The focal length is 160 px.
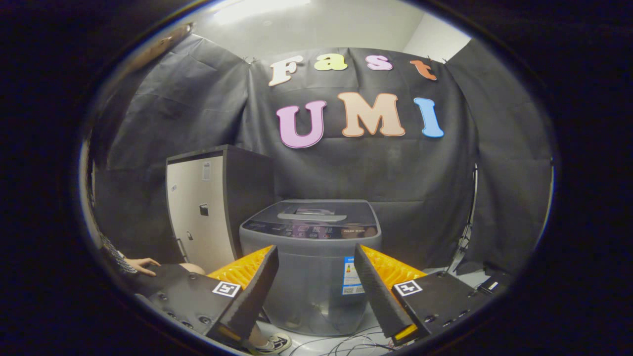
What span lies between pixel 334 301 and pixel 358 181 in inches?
24.48

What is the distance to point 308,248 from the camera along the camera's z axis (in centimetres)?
33.6

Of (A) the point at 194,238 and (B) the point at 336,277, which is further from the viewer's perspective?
(A) the point at 194,238

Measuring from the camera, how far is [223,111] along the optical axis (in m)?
0.750

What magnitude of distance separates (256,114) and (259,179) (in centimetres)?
59.7

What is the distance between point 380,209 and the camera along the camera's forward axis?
773 mm

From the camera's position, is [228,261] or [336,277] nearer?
[336,277]

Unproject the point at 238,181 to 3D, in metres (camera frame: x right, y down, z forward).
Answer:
(-0.234, -0.010, 0.422)

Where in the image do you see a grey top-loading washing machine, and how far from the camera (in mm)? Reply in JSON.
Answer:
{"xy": [310, 261], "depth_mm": 337}

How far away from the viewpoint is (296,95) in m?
0.809

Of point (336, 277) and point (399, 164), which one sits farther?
point (399, 164)

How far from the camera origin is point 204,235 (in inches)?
15.38

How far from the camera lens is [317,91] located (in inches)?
30.73

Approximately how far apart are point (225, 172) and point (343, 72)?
0.925 meters

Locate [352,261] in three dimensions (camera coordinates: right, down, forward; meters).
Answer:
(0.074, 0.202, 0.327)

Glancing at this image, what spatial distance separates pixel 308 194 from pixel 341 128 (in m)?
0.427

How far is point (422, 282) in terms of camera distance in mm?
62

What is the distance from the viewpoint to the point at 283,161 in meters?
0.879

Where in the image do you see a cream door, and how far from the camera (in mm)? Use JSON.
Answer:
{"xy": [200, 212], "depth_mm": 386}

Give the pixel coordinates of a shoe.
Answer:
(273, 343)
